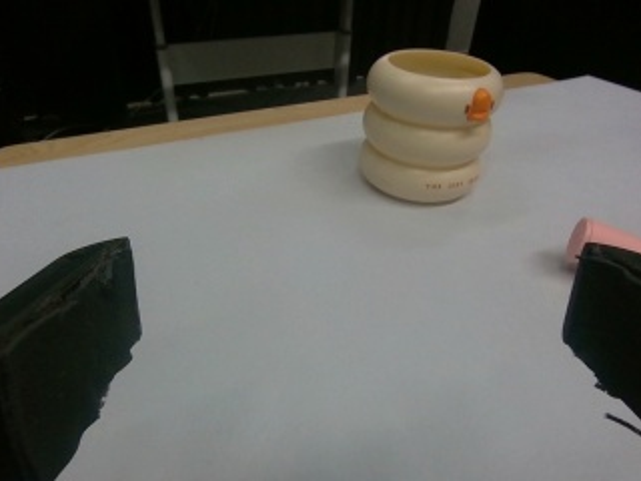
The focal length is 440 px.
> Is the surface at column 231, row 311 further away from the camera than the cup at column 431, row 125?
Nope
